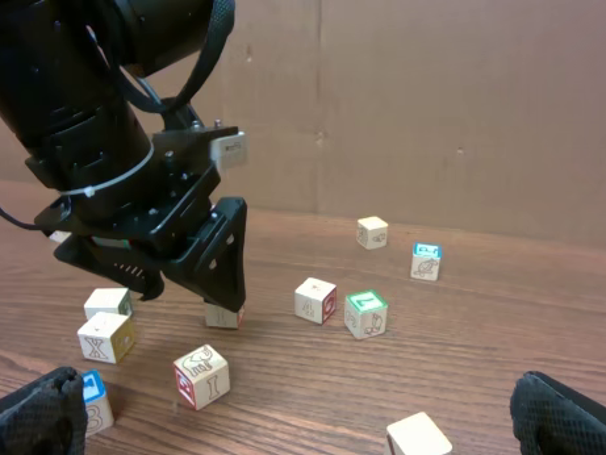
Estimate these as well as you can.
> How far off is the white cube near (416,447) from the hand's fingertips?
approximately 0.194 m
